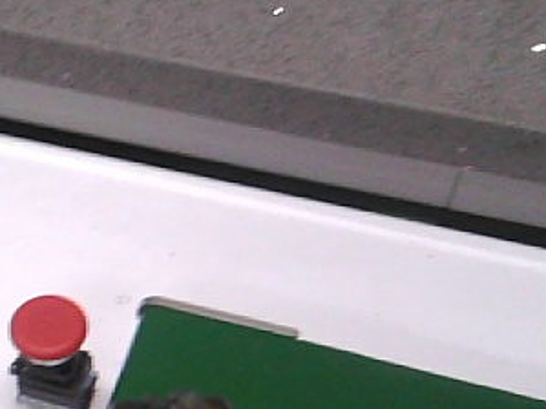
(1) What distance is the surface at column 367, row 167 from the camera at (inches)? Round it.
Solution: Roughly 23 inches
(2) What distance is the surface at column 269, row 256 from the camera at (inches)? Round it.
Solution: Roughly 22 inches
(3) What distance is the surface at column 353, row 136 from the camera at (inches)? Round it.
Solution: Roughly 22 inches
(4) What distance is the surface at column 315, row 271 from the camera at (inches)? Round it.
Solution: Roughly 22 inches
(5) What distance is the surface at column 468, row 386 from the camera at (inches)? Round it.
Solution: Roughly 17 inches
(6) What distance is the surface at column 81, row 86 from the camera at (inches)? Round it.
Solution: Roughly 22 inches
